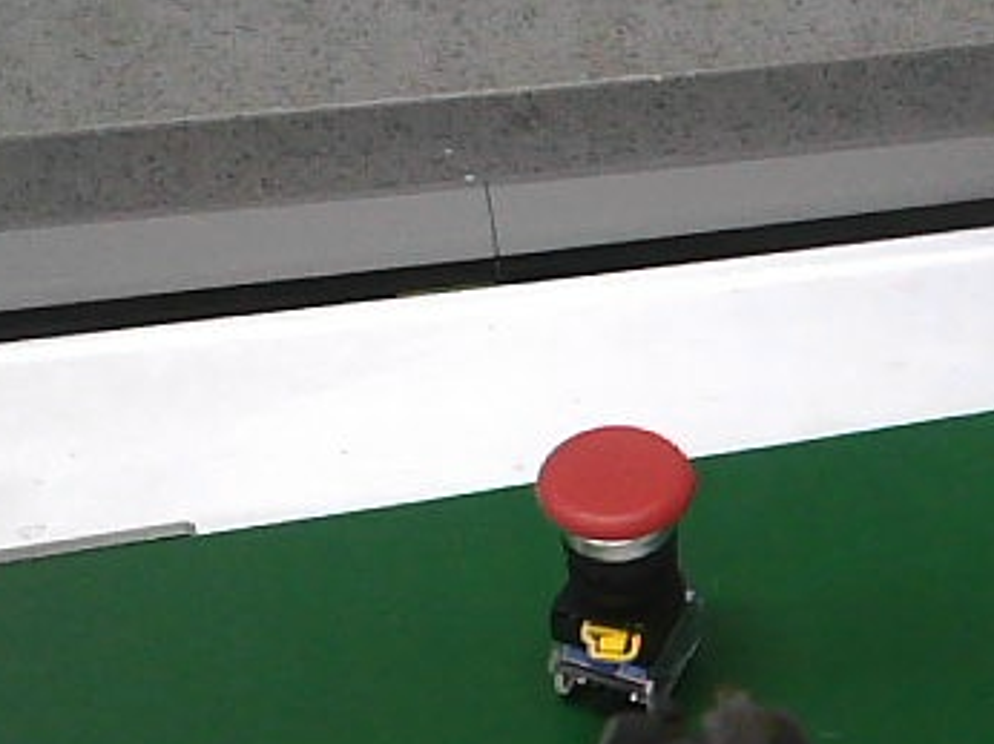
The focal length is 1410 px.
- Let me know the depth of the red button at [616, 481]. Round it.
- The red button at [616, 481] sits about 33 centimeters away.
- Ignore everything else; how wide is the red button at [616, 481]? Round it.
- I'd put it at 4 centimeters.
